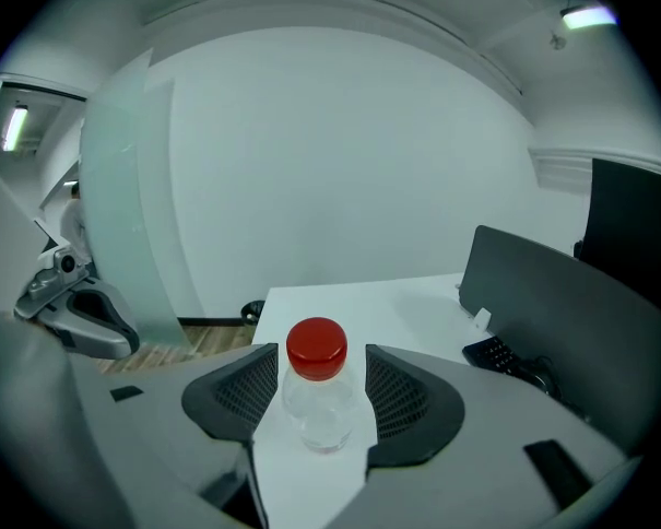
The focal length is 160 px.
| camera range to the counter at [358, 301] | 19.4 inches. |
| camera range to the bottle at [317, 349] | 3.6 inches. |
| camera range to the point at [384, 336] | 14.2 inches. |
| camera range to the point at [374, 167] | 41.5 inches. |
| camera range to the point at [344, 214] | 45.2 inches. |
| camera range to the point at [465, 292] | 15.9 inches. |
